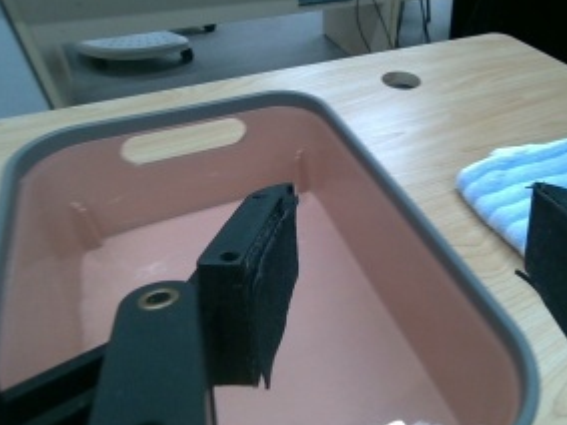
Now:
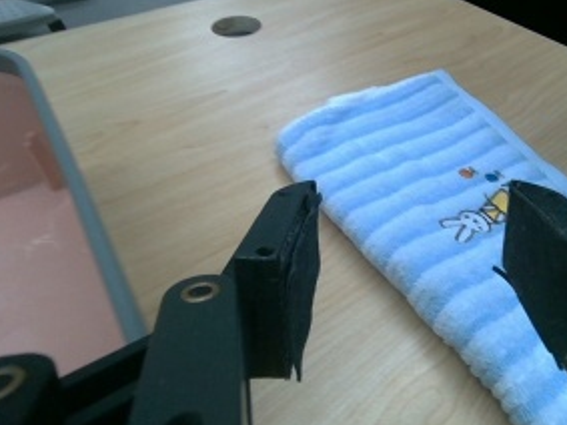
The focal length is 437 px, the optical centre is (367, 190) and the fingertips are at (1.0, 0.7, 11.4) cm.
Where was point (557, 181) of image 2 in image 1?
out of view
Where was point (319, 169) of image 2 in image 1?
[498, 203]
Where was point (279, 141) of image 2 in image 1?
[460, 177]
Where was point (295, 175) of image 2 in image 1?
[477, 205]
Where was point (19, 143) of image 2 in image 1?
[289, 156]
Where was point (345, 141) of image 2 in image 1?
[514, 184]
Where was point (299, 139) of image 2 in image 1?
[479, 178]
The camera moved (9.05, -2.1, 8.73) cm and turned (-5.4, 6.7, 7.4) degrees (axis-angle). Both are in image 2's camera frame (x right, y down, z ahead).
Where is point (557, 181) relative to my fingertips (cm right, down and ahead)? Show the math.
Match in image 1: out of view, so can't triangulate
Depth by eye ≈ 27.4 cm
Right of the camera = (x − centre x) × depth ÷ focal length = (557 − 367) × 27.4 ÷ 437 = 11.9 cm
Down from the camera = (y − centre y) × depth ÷ focal length = (181 − 190) × 27.4 ÷ 437 = -0.6 cm
From the fingertips = (right, down, depth) − fingertips = (11.9, -0.6, 27.4) − (1.0, 0.7, 11.4) = (10.9, -1.3, 16.0) cm
Would the fingertips close on that exact spot? no
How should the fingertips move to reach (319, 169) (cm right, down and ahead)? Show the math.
Match in image 1: (498, 203)
Lens distortion: small
Corrected for the turn = (498, 203) rotated by (5.4, -6.7, -7.4) degrees = (442, 149)
Disparity in x = 442 − 319 = 123 px
Pixels from centre = 442 − 367 = 75 px
Depth = (focal length × move right − pixels from centre × move ahead) ÷ disparity = (437 × 9.05 − 75 × 8.73) ÷ 123 = (3954.85 − 654.75) ÷ 123 = 3300.1 ÷ 123 = 26.8 cm
Right of the camera = (x − centre x) × depth ÷ focal length = (319 − 367) × 26.8 ÷ 437 = -2.9 cm
Down from the camera = (y − centre y) × depth ÷ focal length = (169 − 190) × 26.8 ÷ 437 = -1.3 cm
From the fingertips = (right, down, depth) − fingertips = (-2.9, -1.3, 26.8) − (1.0, 0.7, 11.4) = (-3.9, -2.0, 15.4) cm
Would the fingertips close on that exact spot? no
